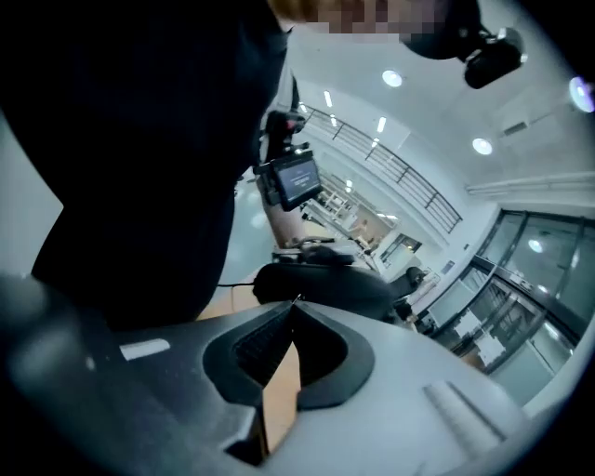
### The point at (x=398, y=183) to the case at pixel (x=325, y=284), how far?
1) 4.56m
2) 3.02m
1

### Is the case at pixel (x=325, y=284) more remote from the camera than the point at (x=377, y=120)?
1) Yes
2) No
2

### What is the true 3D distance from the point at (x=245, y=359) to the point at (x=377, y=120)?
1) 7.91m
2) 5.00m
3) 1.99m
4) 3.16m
2

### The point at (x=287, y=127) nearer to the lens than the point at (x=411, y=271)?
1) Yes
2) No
1

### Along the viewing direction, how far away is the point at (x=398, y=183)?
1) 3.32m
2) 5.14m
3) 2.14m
1

